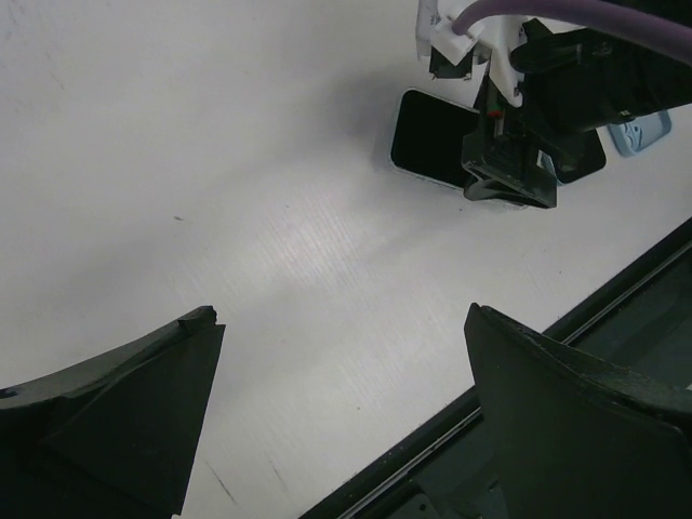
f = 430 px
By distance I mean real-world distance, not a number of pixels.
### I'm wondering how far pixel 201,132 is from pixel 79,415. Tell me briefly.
Around 0.321 metres, point to point.

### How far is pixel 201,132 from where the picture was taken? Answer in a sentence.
The camera is 0.351 metres from pixel 201,132.

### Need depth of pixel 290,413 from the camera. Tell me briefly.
About 0.365 metres.

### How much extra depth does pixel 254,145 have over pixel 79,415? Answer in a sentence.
It's 0.292 metres deeper.

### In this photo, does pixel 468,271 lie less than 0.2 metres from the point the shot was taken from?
No

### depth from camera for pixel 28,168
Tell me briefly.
Depth: 0.317 metres.

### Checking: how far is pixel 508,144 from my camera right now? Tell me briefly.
0.276 metres, roughly.

